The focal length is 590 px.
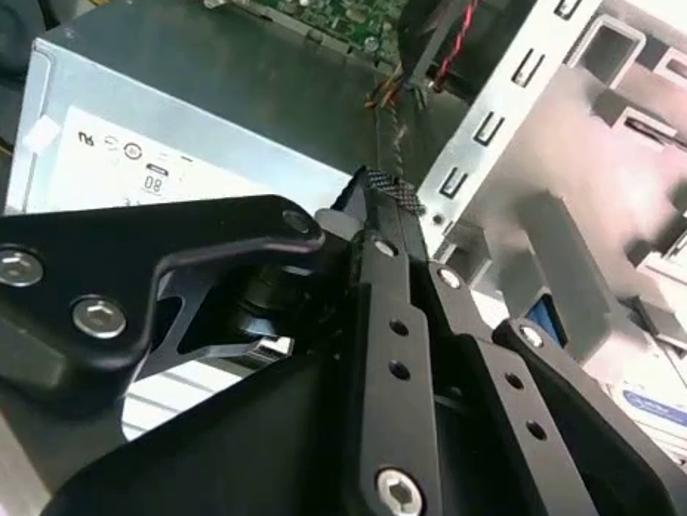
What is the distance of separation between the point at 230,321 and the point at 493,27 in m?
0.130

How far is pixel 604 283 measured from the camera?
0.306 m

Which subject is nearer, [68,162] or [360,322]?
[360,322]

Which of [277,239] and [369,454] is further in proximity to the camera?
[277,239]

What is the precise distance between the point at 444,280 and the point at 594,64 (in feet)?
0.812

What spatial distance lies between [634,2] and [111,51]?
10.96 inches

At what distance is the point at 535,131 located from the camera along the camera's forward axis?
362mm

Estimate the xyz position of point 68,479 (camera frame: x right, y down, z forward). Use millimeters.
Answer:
(-28, 23, 61)

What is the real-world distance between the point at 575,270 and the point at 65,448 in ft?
0.983

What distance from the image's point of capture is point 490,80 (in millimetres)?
178

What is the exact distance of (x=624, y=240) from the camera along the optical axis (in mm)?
400

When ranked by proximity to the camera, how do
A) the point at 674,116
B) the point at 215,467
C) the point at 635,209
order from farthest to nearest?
the point at 635,209, the point at 674,116, the point at 215,467

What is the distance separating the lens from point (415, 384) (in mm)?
86

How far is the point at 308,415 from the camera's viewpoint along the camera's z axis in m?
0.083

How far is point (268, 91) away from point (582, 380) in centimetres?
17.8

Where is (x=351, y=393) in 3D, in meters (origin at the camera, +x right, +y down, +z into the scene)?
(0.001, 0.018, 0.080)

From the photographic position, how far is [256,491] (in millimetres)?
68

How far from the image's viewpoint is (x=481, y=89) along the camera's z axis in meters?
0.182

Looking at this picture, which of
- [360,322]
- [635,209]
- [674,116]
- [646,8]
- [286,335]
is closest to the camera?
[360,322]

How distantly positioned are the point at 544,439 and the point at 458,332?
1.10 inches

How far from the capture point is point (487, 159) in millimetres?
193

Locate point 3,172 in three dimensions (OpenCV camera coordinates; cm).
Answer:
(-15.9, -4.0, 27.0)

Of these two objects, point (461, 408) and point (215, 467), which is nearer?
point (215, 467)
